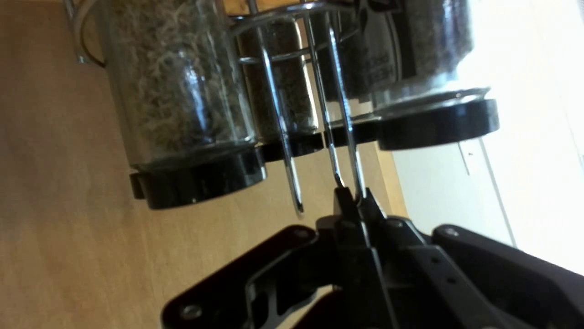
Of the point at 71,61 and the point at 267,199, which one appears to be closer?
the point at 71,61

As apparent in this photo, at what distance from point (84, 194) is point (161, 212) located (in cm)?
6.6

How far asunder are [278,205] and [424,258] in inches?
12.99

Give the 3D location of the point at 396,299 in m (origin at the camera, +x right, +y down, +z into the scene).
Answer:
(0.027, 0.035, 0.090)

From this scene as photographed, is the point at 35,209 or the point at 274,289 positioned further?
the point at 35,209

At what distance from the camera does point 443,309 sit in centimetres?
8.1

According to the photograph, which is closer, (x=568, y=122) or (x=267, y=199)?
(x=267, y=199)

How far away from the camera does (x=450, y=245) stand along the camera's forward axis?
11.5cm

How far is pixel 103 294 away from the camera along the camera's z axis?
0.926ft

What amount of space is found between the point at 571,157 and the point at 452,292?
1.881m

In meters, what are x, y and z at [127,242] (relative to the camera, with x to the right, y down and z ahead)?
(-0.149, 0.067, 0.299)

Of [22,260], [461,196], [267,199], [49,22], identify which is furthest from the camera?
[461,196]

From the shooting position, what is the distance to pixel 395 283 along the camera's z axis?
0.109 m

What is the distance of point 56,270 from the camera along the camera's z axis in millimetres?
264

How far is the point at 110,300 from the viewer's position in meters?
0.285

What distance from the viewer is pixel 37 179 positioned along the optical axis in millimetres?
262

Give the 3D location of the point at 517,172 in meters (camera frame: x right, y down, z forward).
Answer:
(1.103, 0.030, 1.659)

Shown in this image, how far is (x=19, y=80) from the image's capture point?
10.32 inches

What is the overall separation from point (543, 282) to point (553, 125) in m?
1.829

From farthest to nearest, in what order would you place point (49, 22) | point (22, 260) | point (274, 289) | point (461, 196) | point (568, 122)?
point (461, 196)
point (568, 122)
point (49, 22)
point (22, 260)
point (274, 289)

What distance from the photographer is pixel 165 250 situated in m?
0.320

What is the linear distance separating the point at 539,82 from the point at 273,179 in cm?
162.3

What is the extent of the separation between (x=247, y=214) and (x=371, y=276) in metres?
0.309
